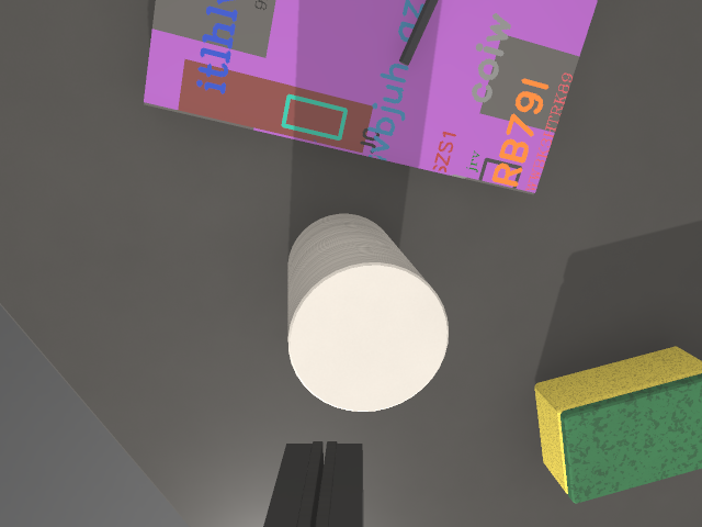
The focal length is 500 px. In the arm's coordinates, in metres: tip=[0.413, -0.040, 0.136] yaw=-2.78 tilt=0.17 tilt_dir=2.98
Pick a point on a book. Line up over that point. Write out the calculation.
Book: at (360, 87)
Going straight down, the gripper lands at: (313, 355)
Error right in the image ≈ 0.027 m
Error up in the image ≈ 0.091 m
Image right, in the arm's axes = (cos(yaw), sin(yaw)) = (cos(-2.78), sin(-2.78)) = (-0.935, -0.354)
Image up, in the arm's axes = (-sin(yaw), cos(yaw)) = (0.354, -0.935)
Move = error right × image right + error up × image up = 0.027 × (-0.935, -0.354) + 0.091 × (0.354, -0.935) = (0.007, -0.095) m
Target = tip + move = (0.413, -0.040) + (0.007, -0.095) = (0.420, -0.135) m
Distance to move = √(0.007² + (-0.095)²) = 0.095 m
Lined up before moving (within 0.02 m)? 0.095 ≥ 0.02, so no
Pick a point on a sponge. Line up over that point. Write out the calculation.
Sponge: at (622, 423)
Going straight down, the gripper lands at: (313, 355)
Error right in the image ≈ 0.164 m
Error up in the image ≈ -0.080 m
Image right, in the arm's axes = (cos(yaw), sin(yaw)) = (cos(-2.78), sin(-2.78)) = (-0.935, -0.354)
Image up, in the arm's axes = (-sin(yaw), cos(yaw)) = (0.354, -0.935)
Move = error right × image right + error up × image up = 0.164 × (-0.935, -0.354) + (-0.080) × (0.354, -0.935) = (-0.182, 0.017) m
Target = tip + move = (0.413, -0.040) + (-0.182, 0.017) = (0.231, -0.023) m
Distance to move = √((-0.182)² + 0.017²) = 0.183 m
Lined up before moving (within 0.02 m)? 0.183 ≥ 0.02, so no
